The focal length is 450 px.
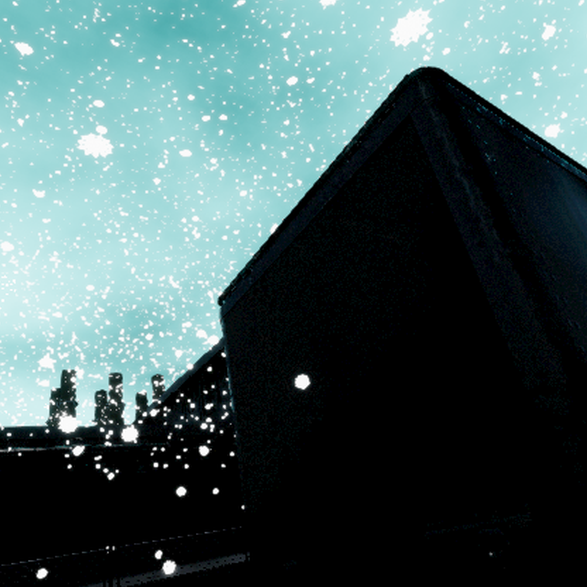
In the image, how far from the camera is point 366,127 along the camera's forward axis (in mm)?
2819

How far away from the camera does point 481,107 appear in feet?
8.75

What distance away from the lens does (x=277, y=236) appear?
11.7 ft

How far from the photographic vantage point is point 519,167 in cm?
256

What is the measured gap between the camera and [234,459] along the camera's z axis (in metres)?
24.0

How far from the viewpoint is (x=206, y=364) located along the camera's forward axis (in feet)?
110

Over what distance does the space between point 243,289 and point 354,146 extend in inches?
59.3

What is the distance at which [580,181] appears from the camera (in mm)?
3271

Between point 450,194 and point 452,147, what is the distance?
0.83 feet

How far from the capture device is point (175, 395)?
38.1 metres

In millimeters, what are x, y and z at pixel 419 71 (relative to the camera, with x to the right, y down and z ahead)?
(689, -1204, 2556)

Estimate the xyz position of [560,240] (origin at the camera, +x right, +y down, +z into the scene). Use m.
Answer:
(1.38, -0.27, 2.32)

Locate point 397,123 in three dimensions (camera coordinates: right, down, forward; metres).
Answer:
(0.57, -0.93, 2.57)

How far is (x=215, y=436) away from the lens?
3267cm

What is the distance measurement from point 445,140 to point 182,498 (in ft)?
40.4

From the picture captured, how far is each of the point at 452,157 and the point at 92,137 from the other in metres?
2.00
